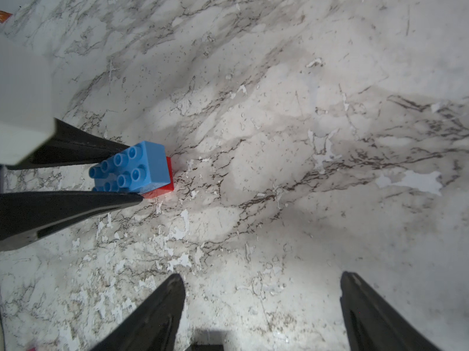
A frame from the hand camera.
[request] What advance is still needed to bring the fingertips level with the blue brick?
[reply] 6.9 cm
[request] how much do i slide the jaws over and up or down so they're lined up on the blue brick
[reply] 9.1 cm to the left and 2.6 cm up
